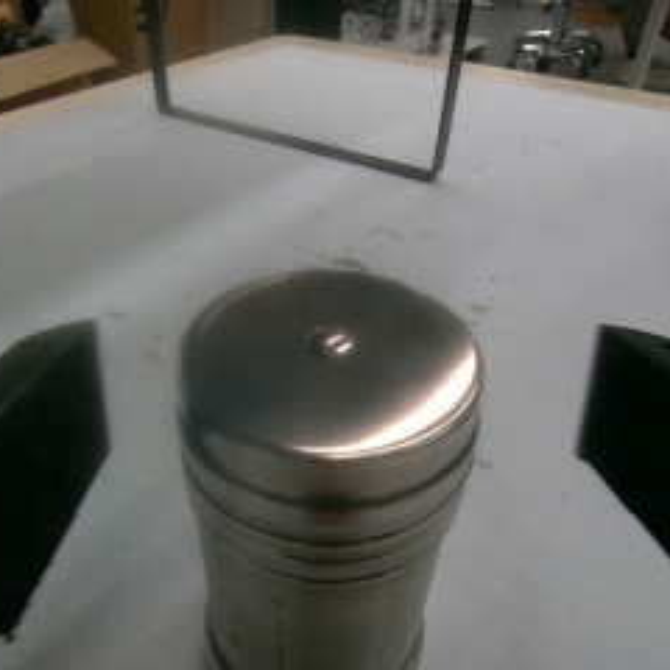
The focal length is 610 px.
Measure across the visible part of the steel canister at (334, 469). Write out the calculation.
Real size ≈ 3.7 cm
Edge pixels: (185, 469), (470, 469)
Size in the image = 470 − 185 = 285 px
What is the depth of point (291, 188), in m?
0.309
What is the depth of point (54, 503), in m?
0.081
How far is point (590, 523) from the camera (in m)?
0.151
